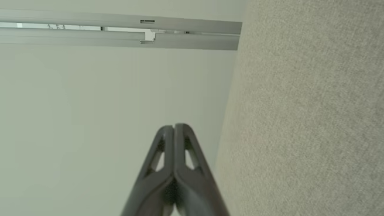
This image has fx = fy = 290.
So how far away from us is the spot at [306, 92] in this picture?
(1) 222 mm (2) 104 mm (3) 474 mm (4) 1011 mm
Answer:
(1) 222 mm
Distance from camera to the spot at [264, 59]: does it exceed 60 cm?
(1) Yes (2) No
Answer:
(2) No
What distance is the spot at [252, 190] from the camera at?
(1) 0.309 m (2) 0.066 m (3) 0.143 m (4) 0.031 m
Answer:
(1) 0.309 m
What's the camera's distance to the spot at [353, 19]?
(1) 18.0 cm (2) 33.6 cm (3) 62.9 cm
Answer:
(1) 18.0 cm
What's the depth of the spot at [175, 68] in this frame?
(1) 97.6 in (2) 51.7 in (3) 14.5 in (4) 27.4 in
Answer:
(4) 27.4 in
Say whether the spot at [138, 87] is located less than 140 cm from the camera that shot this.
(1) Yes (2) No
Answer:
(1) Yes
